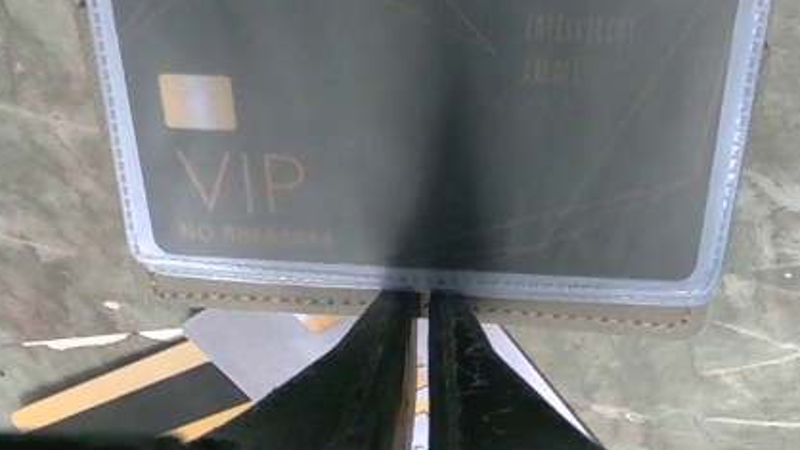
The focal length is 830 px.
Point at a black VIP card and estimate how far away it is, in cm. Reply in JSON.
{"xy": [423, 83], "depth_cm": 11.7}
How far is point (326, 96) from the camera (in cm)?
11.9
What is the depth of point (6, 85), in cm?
14.0
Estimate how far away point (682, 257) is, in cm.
12.7
